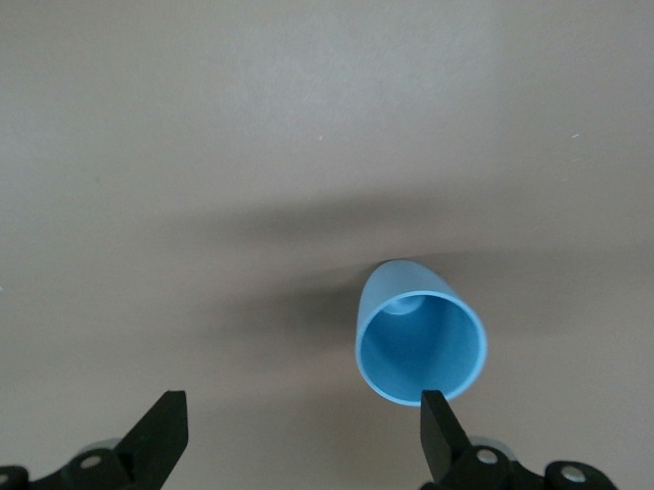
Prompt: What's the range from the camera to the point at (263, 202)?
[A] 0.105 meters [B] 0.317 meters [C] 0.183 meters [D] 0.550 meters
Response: B

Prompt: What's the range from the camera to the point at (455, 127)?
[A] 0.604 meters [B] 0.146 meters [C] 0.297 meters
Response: C

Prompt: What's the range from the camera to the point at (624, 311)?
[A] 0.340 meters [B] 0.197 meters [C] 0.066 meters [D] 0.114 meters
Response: A

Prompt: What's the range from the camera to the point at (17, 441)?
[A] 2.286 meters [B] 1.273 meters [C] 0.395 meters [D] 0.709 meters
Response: C

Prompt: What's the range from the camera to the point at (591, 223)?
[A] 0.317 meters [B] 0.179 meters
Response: A

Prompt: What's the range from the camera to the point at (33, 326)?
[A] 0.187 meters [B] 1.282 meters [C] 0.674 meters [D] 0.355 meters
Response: D

